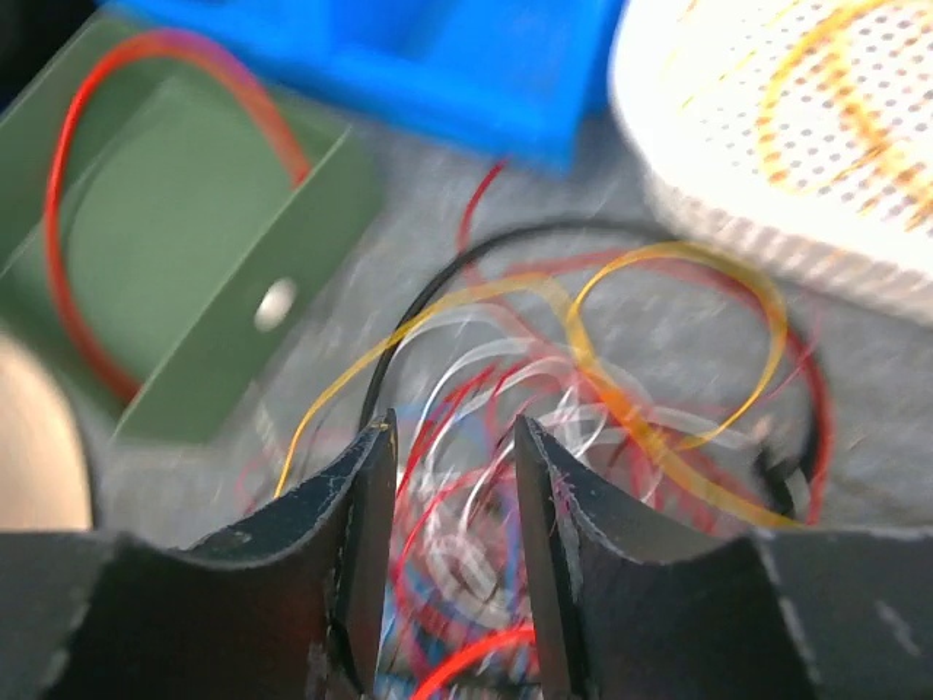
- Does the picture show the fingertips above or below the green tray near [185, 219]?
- Below.
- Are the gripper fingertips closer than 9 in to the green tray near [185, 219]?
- No.
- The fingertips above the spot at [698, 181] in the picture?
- No.
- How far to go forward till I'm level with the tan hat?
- Roughly 3.0 in.
